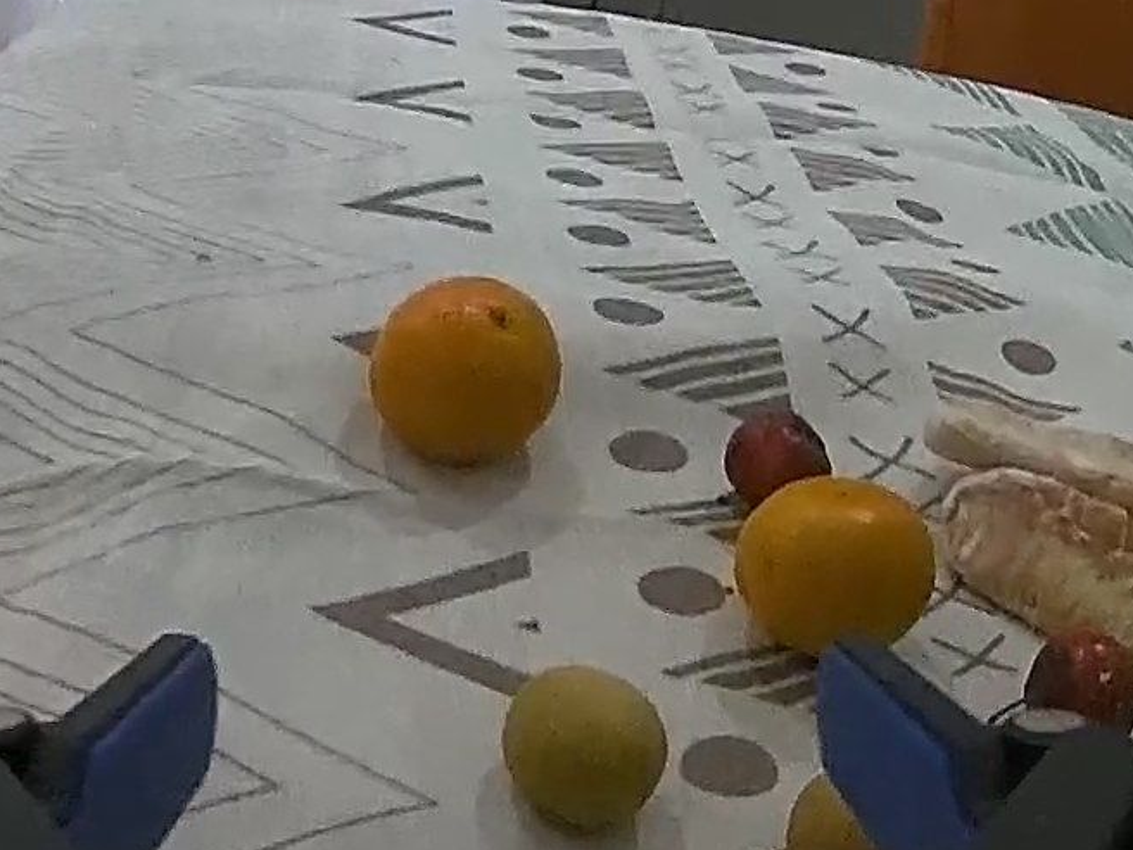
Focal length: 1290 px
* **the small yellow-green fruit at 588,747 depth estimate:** 199 millimeters
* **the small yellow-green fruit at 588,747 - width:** 27 millimeters
